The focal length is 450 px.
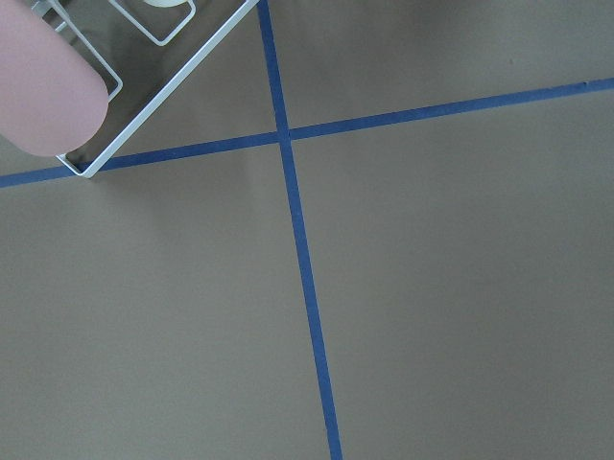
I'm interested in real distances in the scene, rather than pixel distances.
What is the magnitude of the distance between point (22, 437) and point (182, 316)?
6.83 inches

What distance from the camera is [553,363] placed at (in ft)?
1.256

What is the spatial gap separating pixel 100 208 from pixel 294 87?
199mm

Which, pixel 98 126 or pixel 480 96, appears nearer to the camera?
pixel 98 126

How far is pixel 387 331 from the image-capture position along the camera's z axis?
384 millimetres

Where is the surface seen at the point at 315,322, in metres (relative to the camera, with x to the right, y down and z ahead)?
(0.007, 0.078, 0.385)

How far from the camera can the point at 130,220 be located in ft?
1.272

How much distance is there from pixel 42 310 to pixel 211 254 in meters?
0.154

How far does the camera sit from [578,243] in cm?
38.5

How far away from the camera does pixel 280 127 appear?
389mm

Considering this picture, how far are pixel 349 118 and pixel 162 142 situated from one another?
16.5 cm

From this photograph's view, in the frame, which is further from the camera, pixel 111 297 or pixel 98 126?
pixel 111 297

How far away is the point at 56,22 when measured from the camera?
0.389 m

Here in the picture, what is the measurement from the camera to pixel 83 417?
1.256 ft

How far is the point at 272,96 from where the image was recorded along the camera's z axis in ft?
1.280

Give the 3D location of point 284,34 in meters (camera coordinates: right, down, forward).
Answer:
(-0.020, -0.174, 0.392)

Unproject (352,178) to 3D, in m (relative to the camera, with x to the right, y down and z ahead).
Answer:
(0.039, -0.047, 0.388)

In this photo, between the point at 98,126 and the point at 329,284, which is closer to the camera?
the point at 98,126

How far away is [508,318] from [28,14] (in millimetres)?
415

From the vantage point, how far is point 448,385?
15.06 inches

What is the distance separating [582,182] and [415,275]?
16.7cm
